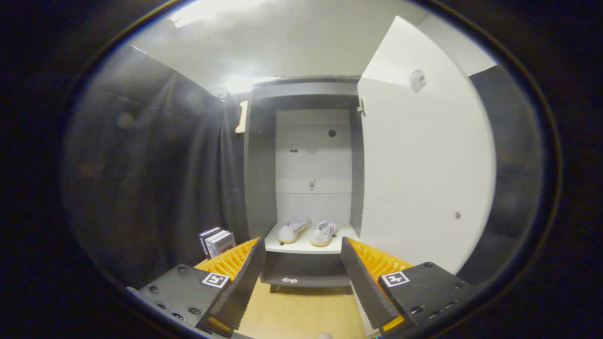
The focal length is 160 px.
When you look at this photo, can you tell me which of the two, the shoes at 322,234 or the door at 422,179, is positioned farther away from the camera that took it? The shoes, I'd say.
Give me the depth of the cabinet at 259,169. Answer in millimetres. I'd say 529 mm.
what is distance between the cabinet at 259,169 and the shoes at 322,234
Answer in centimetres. roughly 32.8 cm
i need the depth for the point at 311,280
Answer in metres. Somewhere near 0.460 m.
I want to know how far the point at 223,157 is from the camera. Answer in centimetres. I'd say 103.9 cm.
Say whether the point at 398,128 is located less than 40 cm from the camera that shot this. Yes.
